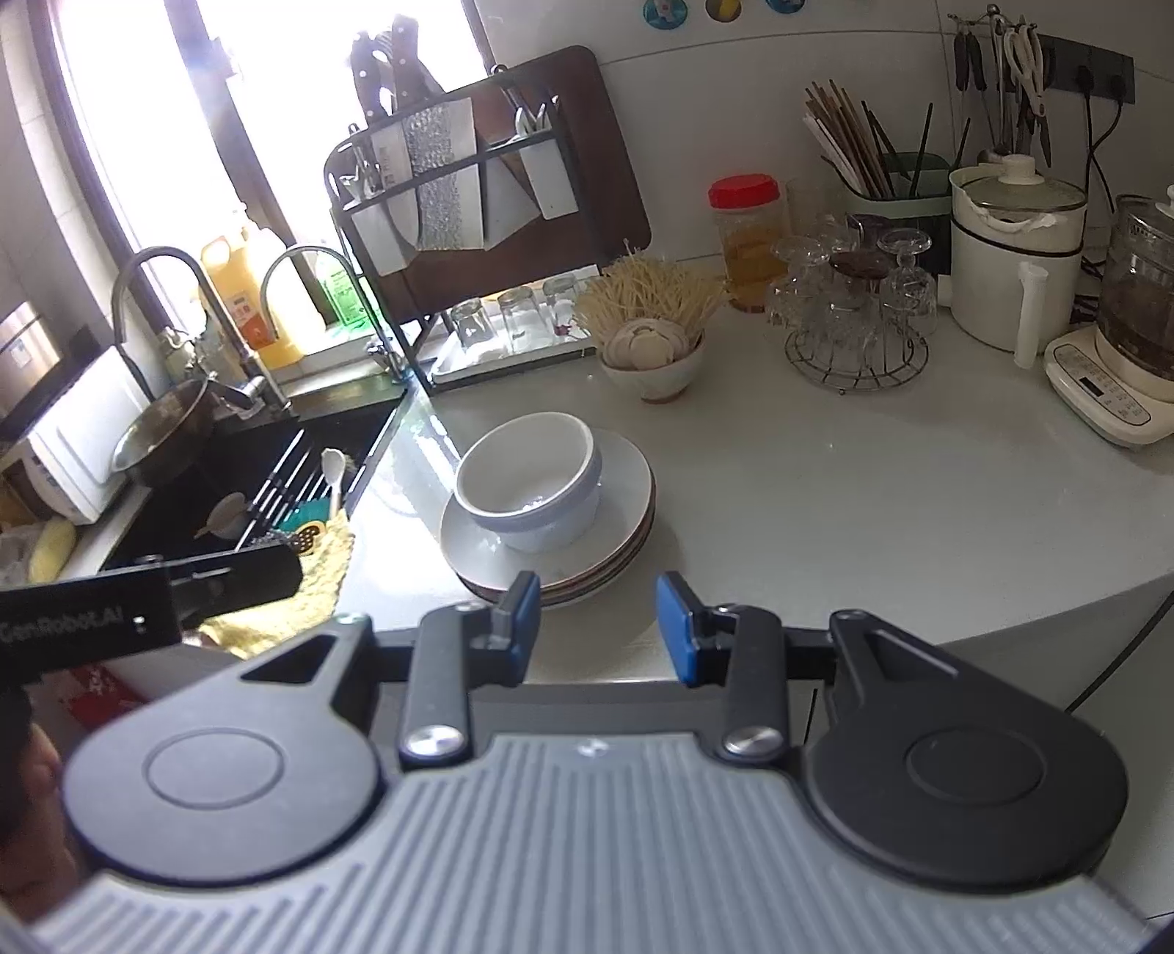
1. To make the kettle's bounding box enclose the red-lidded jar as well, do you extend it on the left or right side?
left
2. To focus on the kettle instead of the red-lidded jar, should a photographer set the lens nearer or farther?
nearer
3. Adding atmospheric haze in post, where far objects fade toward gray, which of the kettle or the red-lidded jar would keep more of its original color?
the kettle
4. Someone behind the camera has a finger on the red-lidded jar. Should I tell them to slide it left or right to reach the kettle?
right
